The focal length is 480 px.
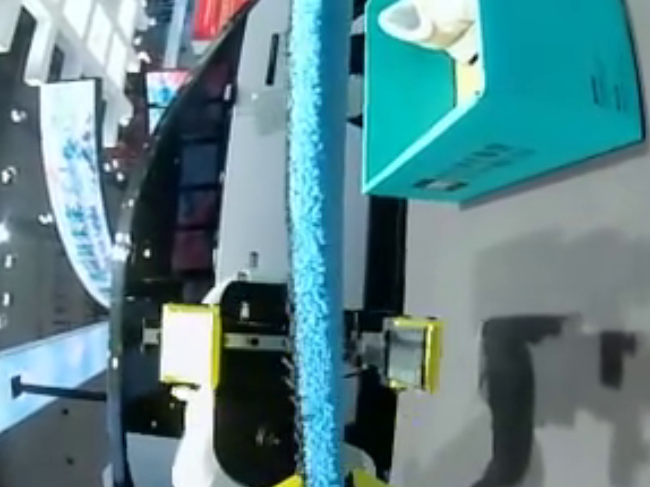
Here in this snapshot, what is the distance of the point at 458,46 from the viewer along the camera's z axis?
55.7 centimetres

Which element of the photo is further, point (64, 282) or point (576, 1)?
point (64, 282)

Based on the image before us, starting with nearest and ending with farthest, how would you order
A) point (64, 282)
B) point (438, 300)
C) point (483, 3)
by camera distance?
point (483, 3), point (438, 300), point (64, 282)

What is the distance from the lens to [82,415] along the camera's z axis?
19.100ft

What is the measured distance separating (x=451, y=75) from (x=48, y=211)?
23.011 ft

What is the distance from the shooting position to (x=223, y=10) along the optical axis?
5.985 meters

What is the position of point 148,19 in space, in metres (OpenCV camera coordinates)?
(-2.706, -3.538, 6.530)

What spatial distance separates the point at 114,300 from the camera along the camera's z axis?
2.477m

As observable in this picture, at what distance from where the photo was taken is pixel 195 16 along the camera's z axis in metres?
6.051

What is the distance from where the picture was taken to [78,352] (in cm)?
631.5

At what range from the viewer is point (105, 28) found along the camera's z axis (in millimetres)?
6410

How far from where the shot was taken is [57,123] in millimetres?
5785

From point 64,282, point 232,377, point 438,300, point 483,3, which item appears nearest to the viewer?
point 232,377

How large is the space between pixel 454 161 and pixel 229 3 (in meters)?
6.606

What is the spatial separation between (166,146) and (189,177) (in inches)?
8.78

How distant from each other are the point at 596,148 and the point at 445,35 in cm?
27.1

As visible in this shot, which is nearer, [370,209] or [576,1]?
[576,1]

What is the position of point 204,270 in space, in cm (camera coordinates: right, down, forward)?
(-67.2, 14.3, 263.1)

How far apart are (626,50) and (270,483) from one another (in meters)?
0.385

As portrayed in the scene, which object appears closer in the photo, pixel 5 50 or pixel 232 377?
pixel 232 377

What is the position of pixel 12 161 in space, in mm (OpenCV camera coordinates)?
(-4283, -1246, 5560)

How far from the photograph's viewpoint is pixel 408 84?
0.651 m

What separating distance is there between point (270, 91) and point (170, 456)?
2.135 metres
